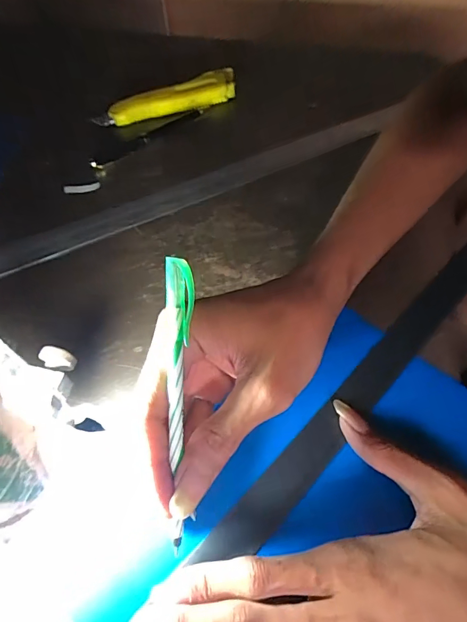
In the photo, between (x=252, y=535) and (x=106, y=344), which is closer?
(x=252, y=535)

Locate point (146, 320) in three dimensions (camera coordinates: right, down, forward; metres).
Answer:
(-0.062, 0.007, 0.290)

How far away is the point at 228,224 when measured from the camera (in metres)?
0.337

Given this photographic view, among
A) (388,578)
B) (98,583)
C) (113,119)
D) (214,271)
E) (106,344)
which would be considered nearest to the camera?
(388,578)

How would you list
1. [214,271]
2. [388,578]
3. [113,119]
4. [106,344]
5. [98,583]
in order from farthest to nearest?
[113,119] > [214,271] > [106,344] > [98,583] > [388,578]

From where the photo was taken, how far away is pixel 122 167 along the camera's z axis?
0.383m

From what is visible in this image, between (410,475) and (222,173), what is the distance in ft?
0.934

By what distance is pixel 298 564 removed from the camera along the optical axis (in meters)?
0.186

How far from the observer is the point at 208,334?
0.627 feet

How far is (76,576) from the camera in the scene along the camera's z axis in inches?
8.37

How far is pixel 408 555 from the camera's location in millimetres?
177

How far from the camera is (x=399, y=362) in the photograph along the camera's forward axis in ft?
0.849

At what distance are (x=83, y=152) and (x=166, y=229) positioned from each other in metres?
0.128

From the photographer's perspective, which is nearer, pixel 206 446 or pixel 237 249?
pixel 206 446

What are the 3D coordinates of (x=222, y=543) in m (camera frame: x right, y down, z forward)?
(-0.006, 0.120, 0.211)

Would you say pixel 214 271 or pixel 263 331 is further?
pixel 214 271

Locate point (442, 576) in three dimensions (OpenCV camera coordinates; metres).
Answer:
(0.086, 0.109, 0.168)

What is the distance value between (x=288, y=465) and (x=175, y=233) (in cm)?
20.0

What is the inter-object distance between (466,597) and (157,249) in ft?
0.911

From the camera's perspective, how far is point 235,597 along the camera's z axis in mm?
187

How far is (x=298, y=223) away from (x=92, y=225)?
17.2 centimetres

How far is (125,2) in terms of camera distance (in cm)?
75.1
